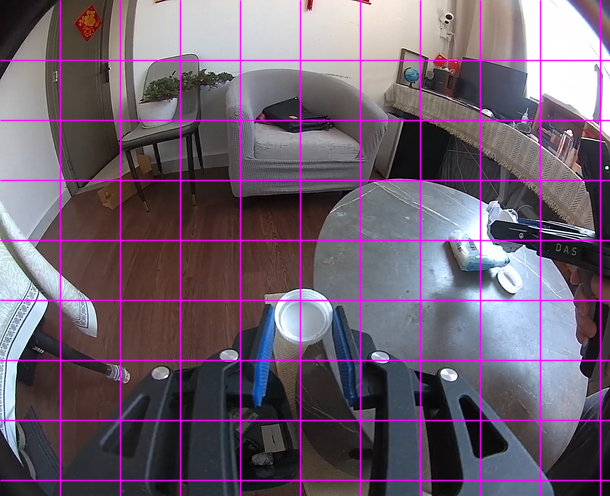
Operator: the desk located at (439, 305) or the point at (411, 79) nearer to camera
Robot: desk located at (439, 305)
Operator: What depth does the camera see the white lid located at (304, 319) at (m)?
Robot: 0.120
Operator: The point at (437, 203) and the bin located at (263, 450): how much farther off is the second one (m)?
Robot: 0.094
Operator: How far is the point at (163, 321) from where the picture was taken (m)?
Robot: 0.666
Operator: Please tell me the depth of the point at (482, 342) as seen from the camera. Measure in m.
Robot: 0.155
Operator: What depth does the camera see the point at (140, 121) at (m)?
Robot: 0.956
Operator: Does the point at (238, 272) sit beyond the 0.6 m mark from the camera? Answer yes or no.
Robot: Yes.
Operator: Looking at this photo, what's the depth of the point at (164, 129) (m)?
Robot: 0.849
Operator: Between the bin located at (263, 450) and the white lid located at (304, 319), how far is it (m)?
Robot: 0.552
